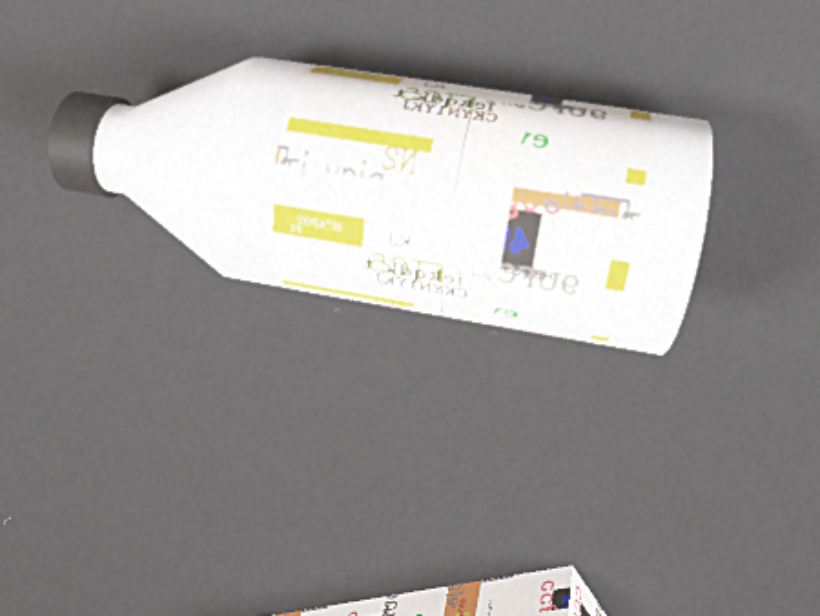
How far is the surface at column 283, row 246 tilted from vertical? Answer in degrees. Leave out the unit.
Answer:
87
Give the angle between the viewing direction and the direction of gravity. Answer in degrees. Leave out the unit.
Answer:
40
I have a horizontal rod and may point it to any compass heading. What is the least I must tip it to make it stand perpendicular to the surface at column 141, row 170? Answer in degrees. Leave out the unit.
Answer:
57
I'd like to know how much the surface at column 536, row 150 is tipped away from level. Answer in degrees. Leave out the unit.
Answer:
62
